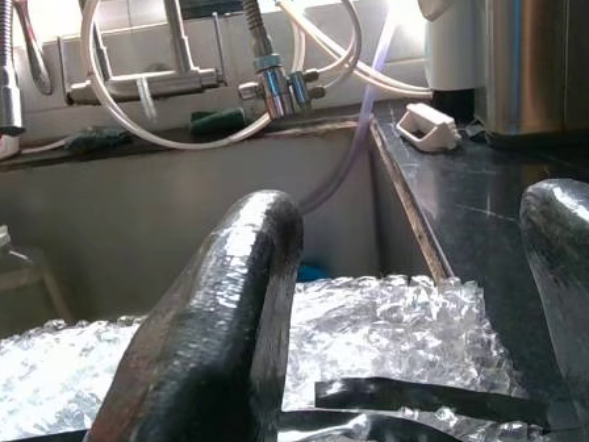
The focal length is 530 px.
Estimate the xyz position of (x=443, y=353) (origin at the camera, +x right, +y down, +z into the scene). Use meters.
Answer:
(0.047, 0.041, 0.163)

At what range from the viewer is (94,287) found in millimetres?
663

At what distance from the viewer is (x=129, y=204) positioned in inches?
24.49

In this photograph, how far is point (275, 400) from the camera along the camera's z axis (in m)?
0.073

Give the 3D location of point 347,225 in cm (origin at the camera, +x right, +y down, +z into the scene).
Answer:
(6.2, 0.4, 60.9)

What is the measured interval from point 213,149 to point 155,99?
0.290ft

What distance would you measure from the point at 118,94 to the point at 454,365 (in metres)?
0.528

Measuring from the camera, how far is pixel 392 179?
0.401 meters

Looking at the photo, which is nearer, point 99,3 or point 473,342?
point 473,342

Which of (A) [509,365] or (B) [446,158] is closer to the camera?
(A) [509,365]

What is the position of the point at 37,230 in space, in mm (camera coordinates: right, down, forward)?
(-308, 11, 640)

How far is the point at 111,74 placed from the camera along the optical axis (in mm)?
592

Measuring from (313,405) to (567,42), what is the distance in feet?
1.103

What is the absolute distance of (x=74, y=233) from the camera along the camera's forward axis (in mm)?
639

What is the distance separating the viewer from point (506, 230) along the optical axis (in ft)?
0.888

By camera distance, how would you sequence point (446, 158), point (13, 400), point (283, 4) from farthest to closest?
point (283, 4) > point (446, 158) > point (13, 400)

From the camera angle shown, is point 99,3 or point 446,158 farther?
point 99,3

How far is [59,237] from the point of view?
0.642 metres

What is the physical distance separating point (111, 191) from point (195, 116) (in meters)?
0.131

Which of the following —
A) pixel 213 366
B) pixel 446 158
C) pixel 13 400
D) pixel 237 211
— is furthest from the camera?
pixel 446 158

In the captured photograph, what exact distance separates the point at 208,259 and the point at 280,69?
1.230 ft

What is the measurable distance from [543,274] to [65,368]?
15.8 centimetres

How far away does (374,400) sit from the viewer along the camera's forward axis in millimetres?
150
